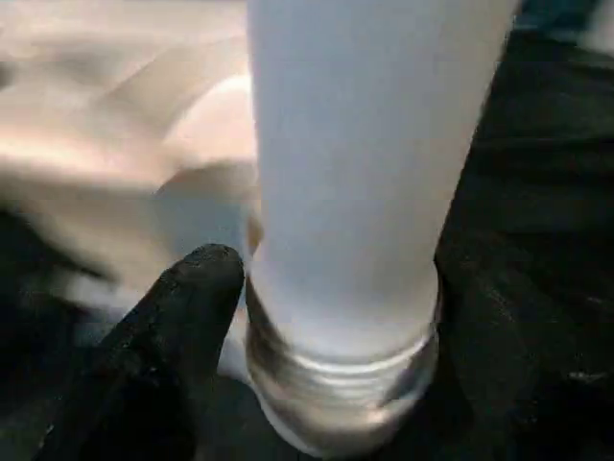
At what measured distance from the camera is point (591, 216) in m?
0.223

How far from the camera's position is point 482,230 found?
0.695 ft

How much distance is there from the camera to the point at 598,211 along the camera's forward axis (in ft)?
0.742

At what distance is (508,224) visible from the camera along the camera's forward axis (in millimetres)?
217

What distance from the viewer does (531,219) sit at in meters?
0.221

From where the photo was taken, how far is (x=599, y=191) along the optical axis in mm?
240

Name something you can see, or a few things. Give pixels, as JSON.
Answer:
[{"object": "thread", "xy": [336, 383]}]
